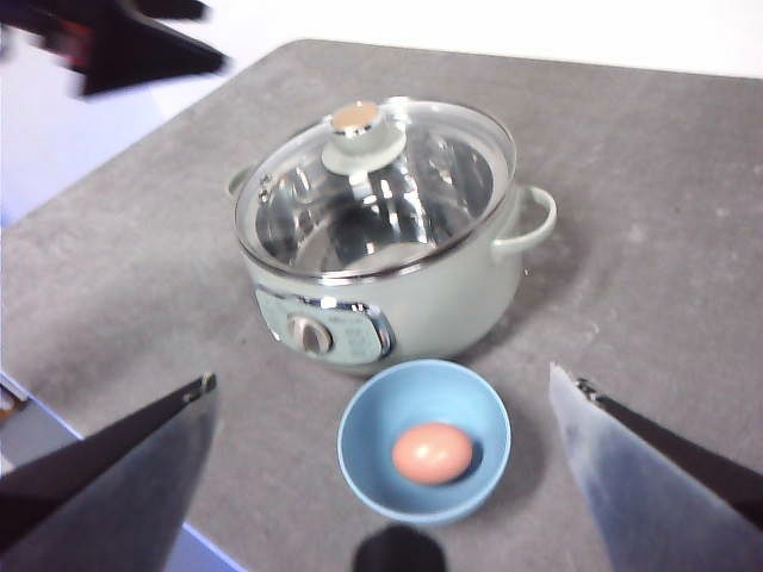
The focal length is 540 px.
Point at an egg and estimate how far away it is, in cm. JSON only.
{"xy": [432, 452], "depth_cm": 37.9}
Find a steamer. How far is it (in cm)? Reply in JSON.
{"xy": [441, 286], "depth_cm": 39.1}
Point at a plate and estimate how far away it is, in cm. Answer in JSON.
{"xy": [358, 442], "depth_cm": 39.8}
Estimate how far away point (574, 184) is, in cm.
61.0
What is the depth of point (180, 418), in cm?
10.7
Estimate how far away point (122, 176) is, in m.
0.807
